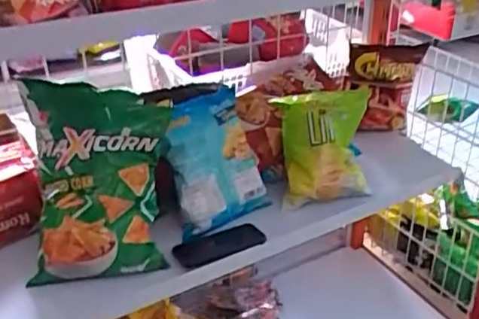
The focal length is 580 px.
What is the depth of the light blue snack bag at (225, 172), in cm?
98.8
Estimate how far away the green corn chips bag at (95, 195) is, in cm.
86.4
